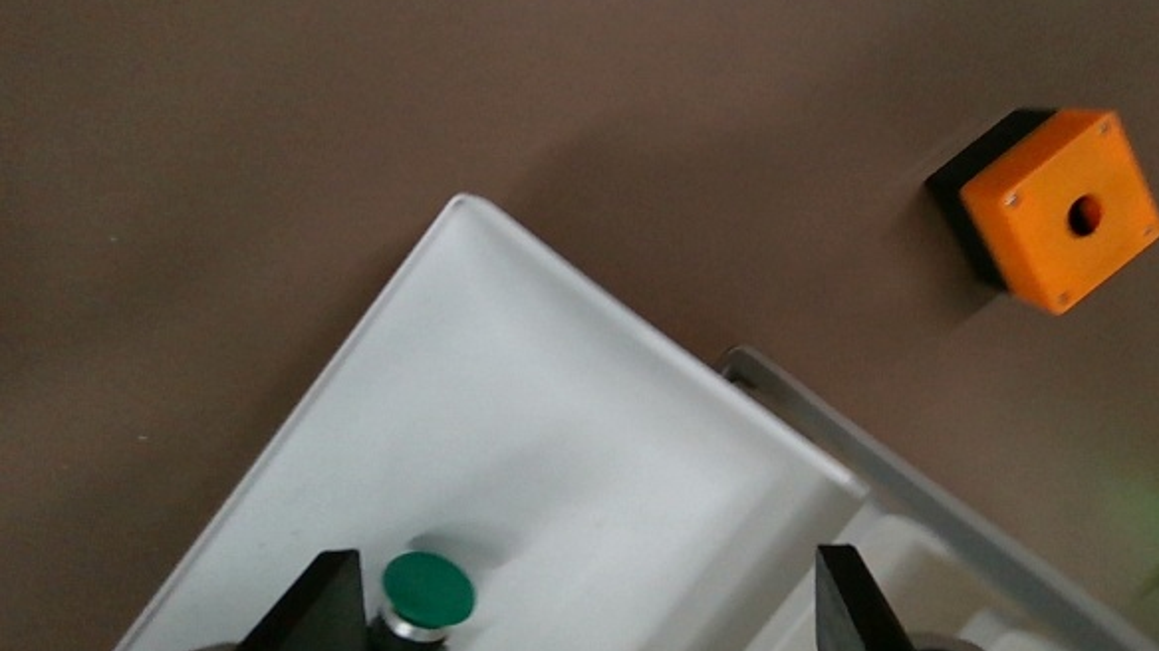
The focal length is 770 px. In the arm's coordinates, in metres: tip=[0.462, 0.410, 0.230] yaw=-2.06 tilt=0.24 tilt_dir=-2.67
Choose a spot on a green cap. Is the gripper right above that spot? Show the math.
Green cap: at (429, 592)
Where the gripper would land: (531, 329)
Error right in the image ~ -0.047 m
Error up in the image ~ -0.094 m
Image right, in the arm's axes = (cos(yaw), sin(yaw)) = (cos(-2.06), sin(-2.06)) = (-0.470, -0.883)
Image up, in the arm's axes = (-sin(yaw), cos(yaw)) = (0.883, -0.470)
Move = error right * image right + error up * image up = -0.047 * (-0.470, -0.883) + (-0.094) * (0.883, -0.470) = (-0.061, 0.086) m
New position = tip + move = (0.462, 0.410) + (-0.061, 0.086) = (0.401, 0.496) m
Distance to move = sqrt((-0.061)**2 + 0.086**2) = 0.105 m
Lined up (within 0.02 m)? 0.105 >= 0.02, so no
